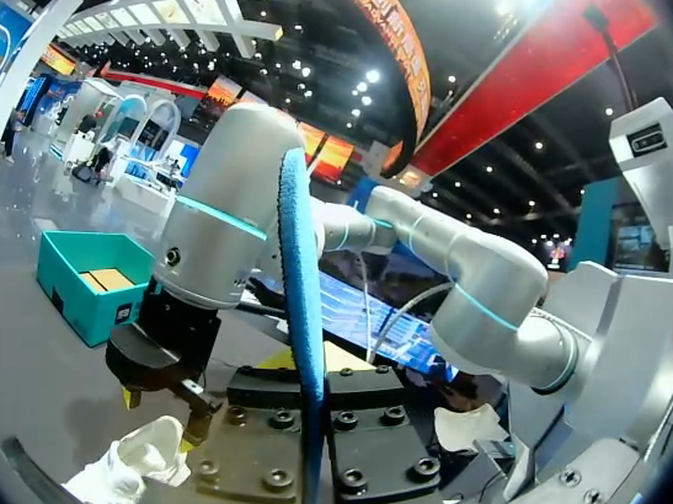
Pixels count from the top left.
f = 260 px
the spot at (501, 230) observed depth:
22 feet
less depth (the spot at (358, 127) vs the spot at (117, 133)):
The spot at (117, 133)
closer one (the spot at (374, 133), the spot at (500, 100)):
The spot at (500, 100)
